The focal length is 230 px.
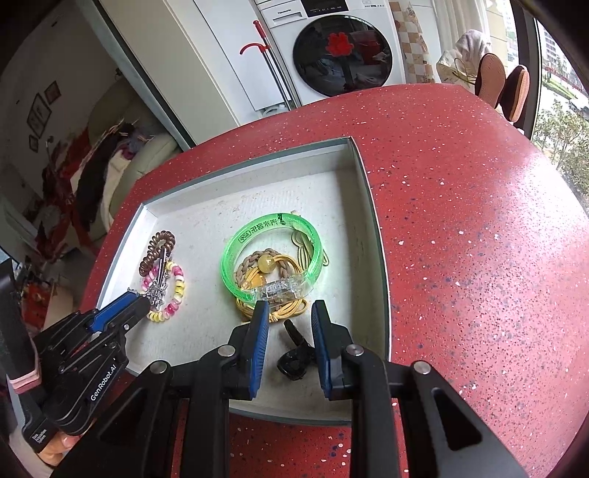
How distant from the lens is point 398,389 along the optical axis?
0.061 m

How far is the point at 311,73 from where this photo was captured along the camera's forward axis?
0.864 meters

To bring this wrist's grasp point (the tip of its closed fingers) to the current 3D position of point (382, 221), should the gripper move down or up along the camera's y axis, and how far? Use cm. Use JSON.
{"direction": "up", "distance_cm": 5.9}

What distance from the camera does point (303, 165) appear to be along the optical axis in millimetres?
210

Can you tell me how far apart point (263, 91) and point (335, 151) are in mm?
1143

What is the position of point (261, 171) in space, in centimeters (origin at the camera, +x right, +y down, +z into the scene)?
(-2.8, -8.2, 22.1)

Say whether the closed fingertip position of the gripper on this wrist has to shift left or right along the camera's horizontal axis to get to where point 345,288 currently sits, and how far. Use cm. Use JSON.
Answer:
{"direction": "right", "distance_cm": 3.7}

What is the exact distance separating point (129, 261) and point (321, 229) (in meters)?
0.248

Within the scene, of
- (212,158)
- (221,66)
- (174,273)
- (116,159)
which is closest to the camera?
(174,273)

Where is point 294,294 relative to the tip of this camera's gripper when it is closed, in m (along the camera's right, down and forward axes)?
(0.003, -0.010, 0.011)

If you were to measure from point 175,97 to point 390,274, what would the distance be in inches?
43.22

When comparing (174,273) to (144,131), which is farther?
(144,131)

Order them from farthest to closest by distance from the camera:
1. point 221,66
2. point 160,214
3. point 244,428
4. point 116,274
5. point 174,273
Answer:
point 221,66, point 160,214, point 116,274, point 174,273, point 244,428

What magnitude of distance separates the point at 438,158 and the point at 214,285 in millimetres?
248

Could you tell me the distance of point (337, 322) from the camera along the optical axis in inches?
5.33

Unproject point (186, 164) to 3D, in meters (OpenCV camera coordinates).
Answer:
(-0.188, -0.161, 0.369)

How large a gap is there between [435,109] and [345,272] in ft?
0.923

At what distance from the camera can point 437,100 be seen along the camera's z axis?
0.232 m

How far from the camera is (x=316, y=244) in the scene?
14.8 centimetres

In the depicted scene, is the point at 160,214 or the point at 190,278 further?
the point at 160,214

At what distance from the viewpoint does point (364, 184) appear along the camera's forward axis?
0.479ft

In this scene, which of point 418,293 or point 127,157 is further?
point 127,157

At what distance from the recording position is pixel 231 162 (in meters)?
0.301

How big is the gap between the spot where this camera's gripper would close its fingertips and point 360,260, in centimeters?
6.2

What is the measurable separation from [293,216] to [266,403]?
13.4 cm

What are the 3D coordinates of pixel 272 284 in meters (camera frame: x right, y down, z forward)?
(-0.010, 0.021, 0.141)

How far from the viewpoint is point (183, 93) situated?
2.417 ft
